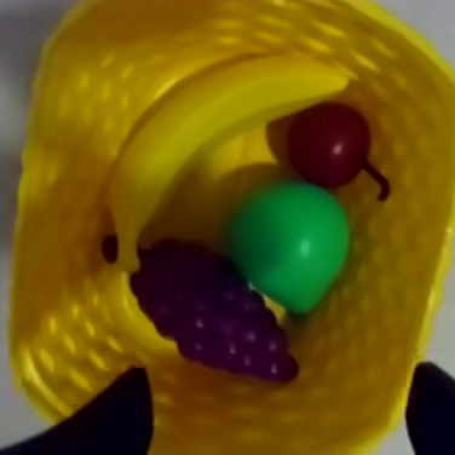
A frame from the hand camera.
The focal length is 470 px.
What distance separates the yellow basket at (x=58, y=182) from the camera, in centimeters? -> 19.3 centimeters
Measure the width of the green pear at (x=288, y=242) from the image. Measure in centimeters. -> 6.6 centimeters
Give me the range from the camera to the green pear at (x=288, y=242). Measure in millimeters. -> 240 millimeters
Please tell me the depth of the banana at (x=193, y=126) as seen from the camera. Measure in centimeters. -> 23.9 centimeters
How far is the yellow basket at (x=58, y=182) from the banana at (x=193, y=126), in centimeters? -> 7.8 centimeters
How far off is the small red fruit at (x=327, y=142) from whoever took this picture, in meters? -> 0.246 meters
